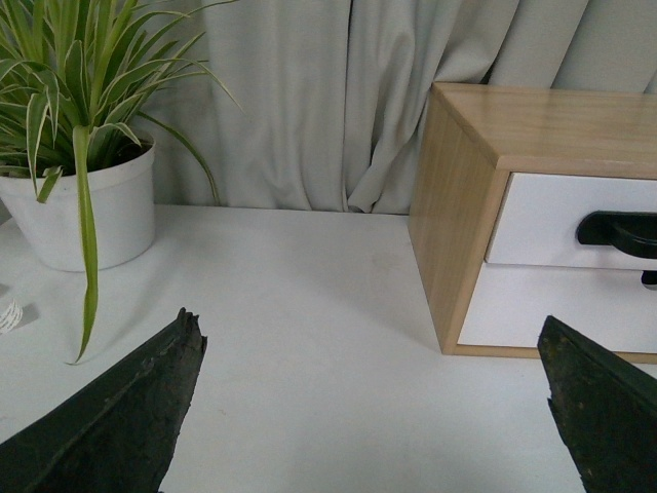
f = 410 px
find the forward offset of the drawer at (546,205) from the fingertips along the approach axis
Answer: 20.2cm
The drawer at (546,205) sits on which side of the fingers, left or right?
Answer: Right
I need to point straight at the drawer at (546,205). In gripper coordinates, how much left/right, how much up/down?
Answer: 15.4cm to the right and 5.2cm down
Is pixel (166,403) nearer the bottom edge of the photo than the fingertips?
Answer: Yes
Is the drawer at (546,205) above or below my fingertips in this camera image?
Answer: Above
